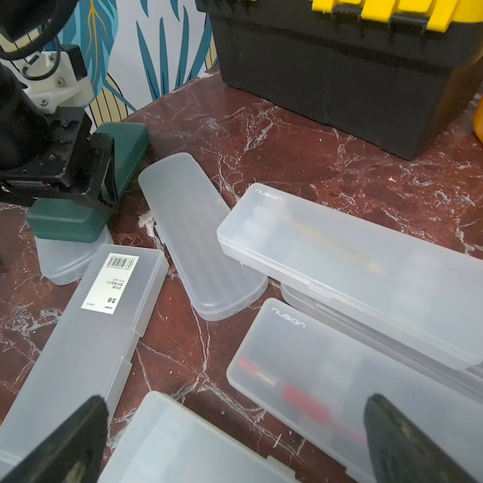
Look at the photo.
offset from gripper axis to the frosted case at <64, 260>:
7.0 inches to the left / 2.1 inches down
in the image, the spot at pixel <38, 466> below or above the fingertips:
below
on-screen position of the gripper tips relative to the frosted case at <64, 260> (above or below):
below
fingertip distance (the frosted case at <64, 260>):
10.5 inches
